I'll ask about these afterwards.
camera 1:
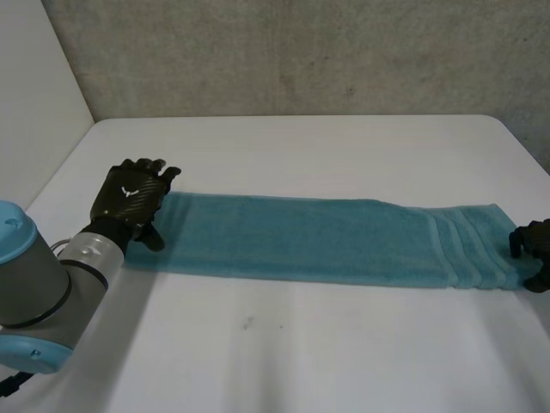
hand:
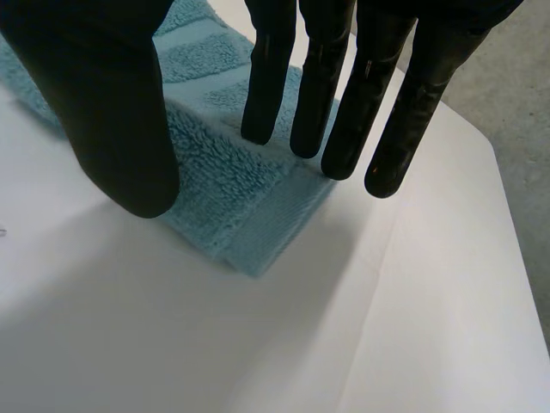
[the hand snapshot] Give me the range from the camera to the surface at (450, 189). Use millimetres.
319 mm
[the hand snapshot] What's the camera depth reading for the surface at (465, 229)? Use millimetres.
280 mm
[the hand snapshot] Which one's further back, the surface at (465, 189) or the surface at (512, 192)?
the surface at (512, 192)
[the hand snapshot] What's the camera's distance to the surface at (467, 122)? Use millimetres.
590 mm
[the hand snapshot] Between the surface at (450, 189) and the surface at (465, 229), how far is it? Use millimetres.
53 mm
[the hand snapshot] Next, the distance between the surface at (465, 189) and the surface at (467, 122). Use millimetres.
312 mm
